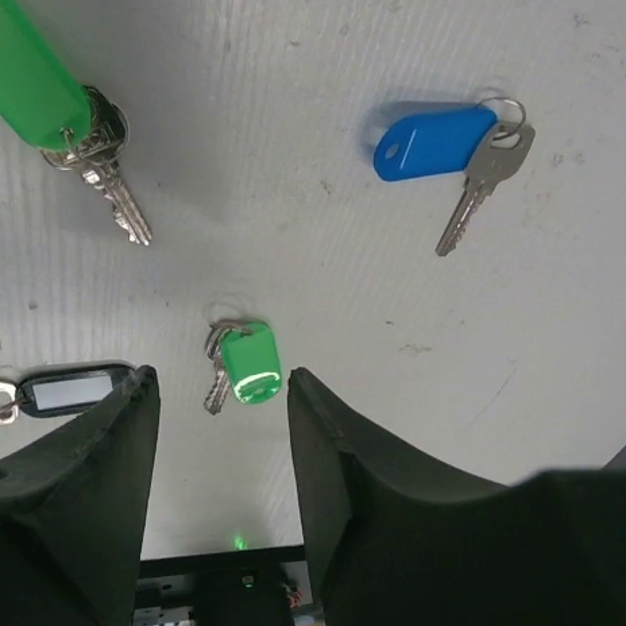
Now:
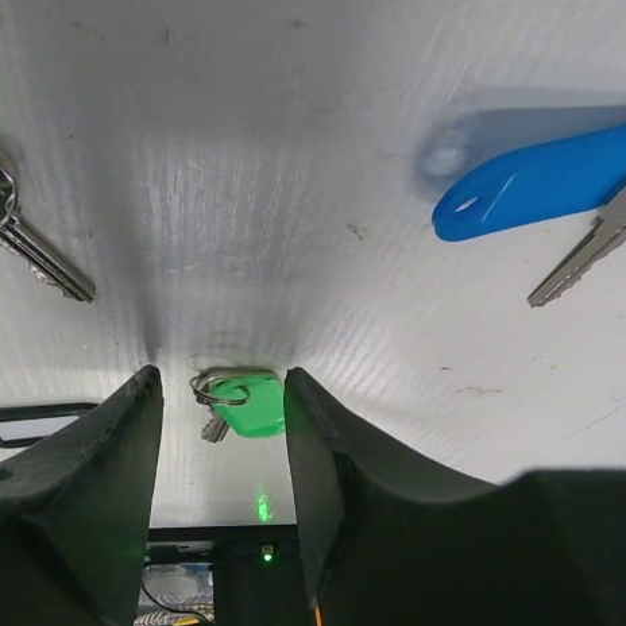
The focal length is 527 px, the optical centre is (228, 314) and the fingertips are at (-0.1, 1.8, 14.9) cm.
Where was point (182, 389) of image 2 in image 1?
[195, 346]
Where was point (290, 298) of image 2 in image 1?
[283, 248]
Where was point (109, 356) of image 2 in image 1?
[146, 306]
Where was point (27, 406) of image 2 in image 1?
[68, 368]
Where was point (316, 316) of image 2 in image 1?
[299, 265]
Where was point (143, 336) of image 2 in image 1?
[176, 284]
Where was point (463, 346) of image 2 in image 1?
[399, 297]
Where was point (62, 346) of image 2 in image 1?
[114, 293]
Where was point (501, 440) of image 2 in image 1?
[439, 410]
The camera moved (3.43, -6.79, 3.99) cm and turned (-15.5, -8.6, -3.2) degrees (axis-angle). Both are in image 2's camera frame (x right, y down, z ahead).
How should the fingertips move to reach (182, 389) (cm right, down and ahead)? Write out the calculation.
Same point in image 1: (195, 346)
Lens distortion: small
Without the rotation = (195, 346) rotated by (15.5, 8.6, 3.2) degrees = (277, 202)
Shift in y = 202 − 389 = -187 px
Pixels from centre = 202 − 314 = -112 px
Depth = (focal length × move down − pixels from centre × move ahead) ÷ shift = (527 × (-6.79) − (-112) × 3.99) ÷ (-187) = (-3578.33 − (-446.88)) ÷ (-187) = -3131.45 ÷ (-187) = 16.7 cm
Right of the camera = (x − centre x) × depth ÷ focal length = (182 − 228) × 16.7 ÷ 527 = -1.5 cm
Down from the camera = (y − centre y) × depth ÷ focal length = (389 − 314) × 16.7 ÷ 527 = 2.4 cm
From the fingertips = (right, down, depth) − fingertips = (-1.5, 2.4, 16.7) − (-0.1, 1.8, 14.9) = (-1.4, 0.6, 1.8) cm
Between the fingers? maybe
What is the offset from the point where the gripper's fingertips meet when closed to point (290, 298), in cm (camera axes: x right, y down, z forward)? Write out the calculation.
Same point in image 1: (283, 248)
Lens distortion: small
Without the rotation = (283, 248) rotated by (15.5, 8.6, 3.2) degrees = (381, 96)
Shift in y = 96 − 298 = -202 px
Pixels from centre = 96 − 314 = -218 px
Depth = (focal length × move down − pixels from centre × move ahead) ÷ shift = (527 × (-6.79) − (-218) × 3.99) ÷ (-202) = (-3578.33 − (-869.82)) ÷ (-202) = -2708.51 ÷ (-202) = 13.4 cm
Right of the camera = (x − centre x) × depth ÷ focal length = (290 − 228) × 13.4 ÷ 527 = 1.6 cm
Down from the camera = (y − centre y) × depth ÷ focal length = (298 − 314) × 13.4 ÷ 527 = -0.4 cm
From the fingertips = (right, down, depth) − fingertips = (1.6, -0.4, 13.4) − (-0.1, 1.8, 14.9) = (1.7, -2.2, -1.5) cm
Between the fingers? no
